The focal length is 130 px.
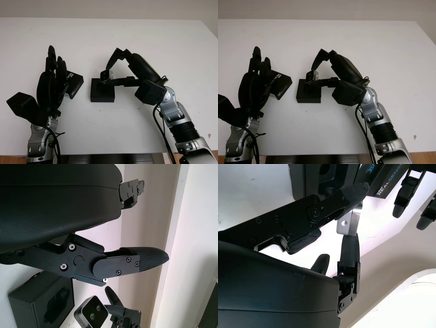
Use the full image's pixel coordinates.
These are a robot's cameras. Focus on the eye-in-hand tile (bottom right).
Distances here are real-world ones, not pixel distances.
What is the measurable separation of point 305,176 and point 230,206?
100 mm

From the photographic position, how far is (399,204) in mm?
269

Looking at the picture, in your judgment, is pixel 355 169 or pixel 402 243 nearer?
pixel 355 169

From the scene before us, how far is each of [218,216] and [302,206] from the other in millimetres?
142

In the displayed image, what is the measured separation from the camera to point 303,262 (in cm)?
39.5

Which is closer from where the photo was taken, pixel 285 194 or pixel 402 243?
pixel 285 194

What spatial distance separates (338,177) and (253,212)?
0.127 metres

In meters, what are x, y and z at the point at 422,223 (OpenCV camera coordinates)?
(0.181, -0.045, 0.260)

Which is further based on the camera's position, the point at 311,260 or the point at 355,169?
the point at 311,260

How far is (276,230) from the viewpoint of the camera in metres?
0.077

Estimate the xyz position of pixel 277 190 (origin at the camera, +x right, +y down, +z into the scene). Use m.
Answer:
(-0.071, -0.075, 0.181)

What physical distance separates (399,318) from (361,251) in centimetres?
40.9

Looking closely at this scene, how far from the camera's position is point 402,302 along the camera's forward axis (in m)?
0.728

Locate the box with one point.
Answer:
[320, 174]

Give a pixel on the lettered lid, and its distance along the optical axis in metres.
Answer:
(384, 179), 0.243 metres

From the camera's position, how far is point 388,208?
0.475 m

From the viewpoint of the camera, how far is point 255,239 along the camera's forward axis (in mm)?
72

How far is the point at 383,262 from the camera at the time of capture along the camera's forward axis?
870mm

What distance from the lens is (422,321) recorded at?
69.5 cm
